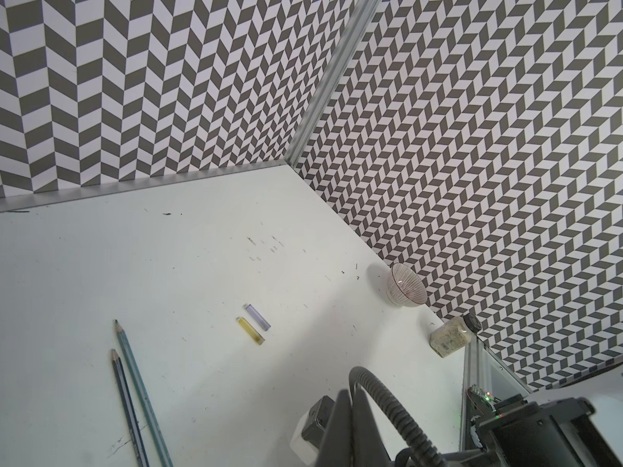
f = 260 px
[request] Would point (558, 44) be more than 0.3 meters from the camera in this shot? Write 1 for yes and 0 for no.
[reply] 1
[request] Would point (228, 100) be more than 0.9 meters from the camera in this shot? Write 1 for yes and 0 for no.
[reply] 0
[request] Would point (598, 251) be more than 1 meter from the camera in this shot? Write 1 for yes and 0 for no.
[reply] 0
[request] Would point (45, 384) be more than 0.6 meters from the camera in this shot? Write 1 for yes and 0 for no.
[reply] 0
